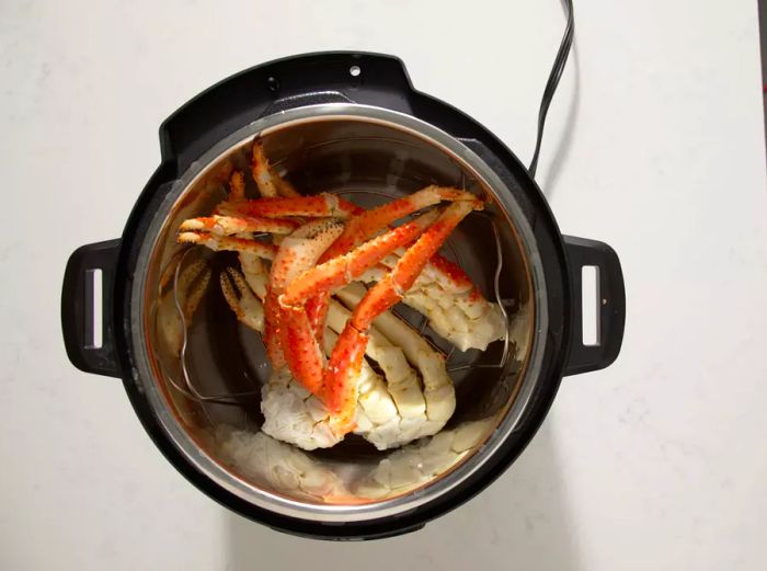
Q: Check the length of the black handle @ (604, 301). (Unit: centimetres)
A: 7.5 cm.
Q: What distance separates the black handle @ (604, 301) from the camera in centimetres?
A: 59.4 cm.
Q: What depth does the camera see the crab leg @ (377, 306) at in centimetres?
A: 62.3 cm.
